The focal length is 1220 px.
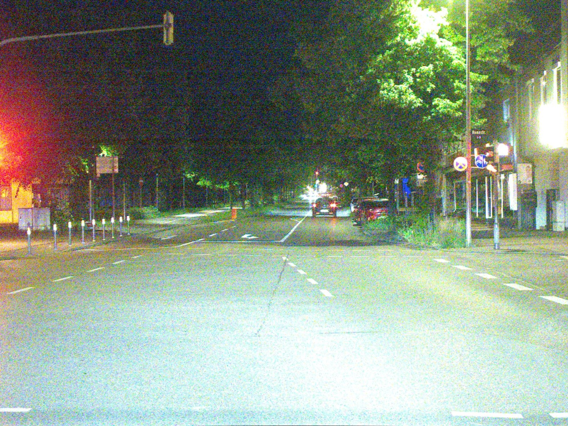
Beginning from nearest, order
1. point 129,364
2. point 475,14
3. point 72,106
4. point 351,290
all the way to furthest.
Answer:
point 129,364, point 351,290, point 475,14, point 72,106

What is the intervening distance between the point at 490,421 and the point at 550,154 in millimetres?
43844

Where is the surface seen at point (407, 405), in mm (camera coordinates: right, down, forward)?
(892, 1392, 8838)

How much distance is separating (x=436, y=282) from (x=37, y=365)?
490 inches

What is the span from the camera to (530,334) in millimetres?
13736

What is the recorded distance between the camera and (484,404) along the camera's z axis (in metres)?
9.07

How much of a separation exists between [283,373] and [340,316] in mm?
5236

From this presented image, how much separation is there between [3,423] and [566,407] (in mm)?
4033

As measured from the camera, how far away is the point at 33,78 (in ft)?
191

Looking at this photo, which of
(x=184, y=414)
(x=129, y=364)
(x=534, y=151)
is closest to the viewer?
(x=184, y=414)

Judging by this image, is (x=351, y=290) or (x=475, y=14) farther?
(x=475, y=14)

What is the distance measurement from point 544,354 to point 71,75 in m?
47.8

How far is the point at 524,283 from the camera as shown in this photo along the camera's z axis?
2194 cm

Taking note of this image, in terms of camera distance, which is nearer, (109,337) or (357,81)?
(109,337)

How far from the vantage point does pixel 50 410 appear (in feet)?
28.5

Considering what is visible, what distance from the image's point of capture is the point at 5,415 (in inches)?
331

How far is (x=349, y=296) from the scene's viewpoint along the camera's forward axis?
62.3 feet

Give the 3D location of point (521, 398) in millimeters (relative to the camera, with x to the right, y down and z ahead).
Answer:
(1834, 1424, 9391)

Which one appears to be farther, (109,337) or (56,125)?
(56,125)

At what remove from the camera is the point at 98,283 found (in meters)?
21.0

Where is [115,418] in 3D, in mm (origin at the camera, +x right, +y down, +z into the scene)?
(-1149, 1395, 8316)

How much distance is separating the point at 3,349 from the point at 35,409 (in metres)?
3.53

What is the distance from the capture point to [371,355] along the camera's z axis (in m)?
11.7
